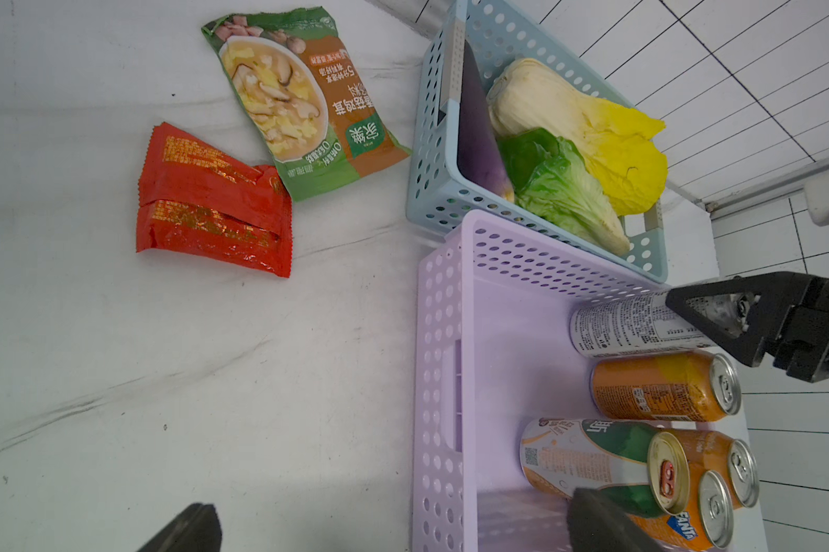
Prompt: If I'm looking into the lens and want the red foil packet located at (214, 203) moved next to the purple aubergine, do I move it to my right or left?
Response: left

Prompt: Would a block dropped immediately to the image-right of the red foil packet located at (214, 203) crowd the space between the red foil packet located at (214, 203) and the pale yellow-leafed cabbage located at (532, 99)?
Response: yes

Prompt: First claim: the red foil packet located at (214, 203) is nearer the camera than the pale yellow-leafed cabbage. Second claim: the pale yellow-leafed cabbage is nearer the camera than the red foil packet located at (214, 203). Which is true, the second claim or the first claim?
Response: the first claim

